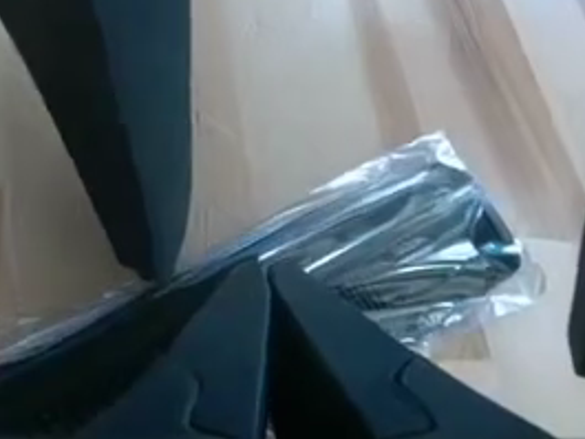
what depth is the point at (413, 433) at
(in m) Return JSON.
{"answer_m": 0.064}
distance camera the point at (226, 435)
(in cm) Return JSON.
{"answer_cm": 6.1}
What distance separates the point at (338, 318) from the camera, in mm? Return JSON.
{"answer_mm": 92}
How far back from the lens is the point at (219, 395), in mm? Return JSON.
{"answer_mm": 69}
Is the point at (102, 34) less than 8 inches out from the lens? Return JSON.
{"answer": true}
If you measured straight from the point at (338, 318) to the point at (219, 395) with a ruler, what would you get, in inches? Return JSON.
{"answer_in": 1.1}
